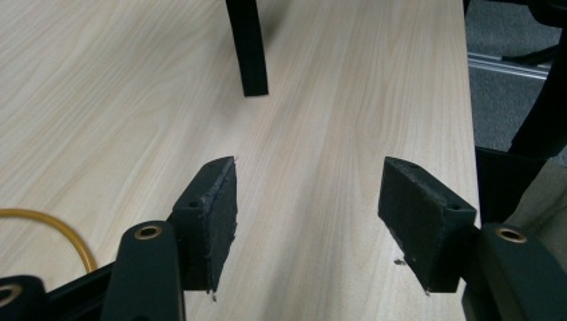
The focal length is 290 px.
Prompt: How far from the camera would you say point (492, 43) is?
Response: Roughly 135.5 centimetres

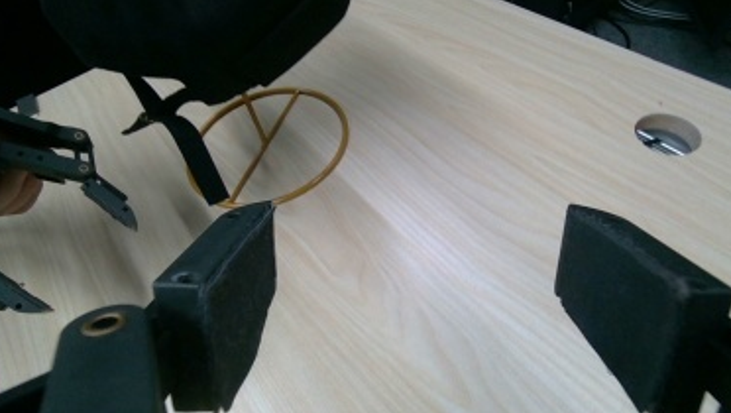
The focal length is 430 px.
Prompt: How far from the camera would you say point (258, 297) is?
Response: Roughly 8.6 centimetres

